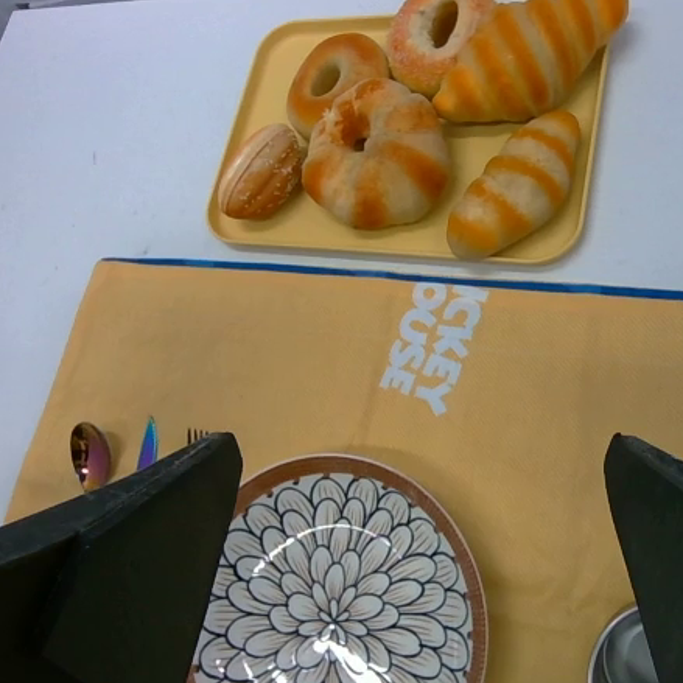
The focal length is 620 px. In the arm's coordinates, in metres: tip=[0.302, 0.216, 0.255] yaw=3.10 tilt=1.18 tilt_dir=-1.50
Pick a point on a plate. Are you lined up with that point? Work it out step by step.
Plate: at (346, 629)
Going straight down, the gripper lands at: (530, 515)
Offset right in the image ~ -0.117 m
Offset up in the image ~ -0.068 m
Image right, in the arm's axes = (cos(yaw), sin(yaw)) = (cos(3.10), sin(3.10)) = (-0.999, 0.042)
Image up, in the arm's axes = (-sin(yaw), cos(yaw)) = (-0.042, -0.999)
Move = offset right * image right + offset up * image up = -0.117 * (-0.999, 0.042) + (-0.068) * (-0.042, -0.999) = (0.120, 0.063) m
Target = tip + move = (0.302, 0.216) + (0.120, 0.063) = (0.422, 0.279) m
Distance to move = sqrt(0.120**2 + 0.063**2) = 0.136 m
Lined up (within 0.02 m)? 0.136 >= 0.02, so no
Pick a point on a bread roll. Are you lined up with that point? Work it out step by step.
Bread roll: at (521, 189)
Going straight down, the gripper lands at: (530, 515)
Offset right in the image ~ 0.010 m
Offset up in the image ~ 0.208 m
Image right, in the arm's axes = (cos(yaw), sin(yaw)) = (cos(3.10), sin(3.10)) = (-0.999, 0.042)
Image up, in the arm's axes = (-sin(yaw), cos(yaw)) = (-0.042, -0.999)
Move = offset right * image right + offset up * image up = 0.010 * (-0.999, 0.042) + 0.208 * (-0.042, -0.999) = (-0.019, -0.207) m
Target = tip + move = (0.302, 0.216) + (-0.019, -0.207) = (0.283, 0.009) m
Distance to move = sqrt((-0.019)**2 + (-0.207)**2) = 0.208 m
Lined up (within 0.02 m)? 0.208 >= 0.02, so no
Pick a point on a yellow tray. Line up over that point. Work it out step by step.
Yellow tray: at (301, 227)
Going straight down, the gripper lands at: (530, 515)
Offset right in the image ~ -0.169 m
Offset up in the image ~ 0.227 m
Image right, in the arm's axes = (cos(yaw), sin(yaw)) = (cos(3.10), sin(3.10)) = (-0.999, 0.042)
Image up, in the arm's axes = (-sin(yaw), cos(yaw)) = (-0.042, -0.999)
Move = offset right * image right + offset up * image up = -0.169 * (-0.999, 0.042) + 0.227 * (-0.042, -0.999) = (0.159, -0.234) m
Target = tip + move = (0.302, 0.216) + (0.159, -0.234) = (0.461, -0.018) m
Distance to move = sqrt(0.159**2 + (-0.234)**2) = 0.283 m
Lined up before moving (within 0.02 m)? 0.283 >= 0.02, so no
